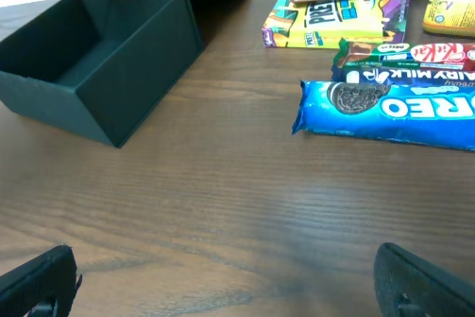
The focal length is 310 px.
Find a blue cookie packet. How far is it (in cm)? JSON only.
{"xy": [465, 118], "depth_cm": 21.2}
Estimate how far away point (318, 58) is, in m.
0.338
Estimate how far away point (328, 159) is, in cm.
25.4
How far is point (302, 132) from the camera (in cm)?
27.8
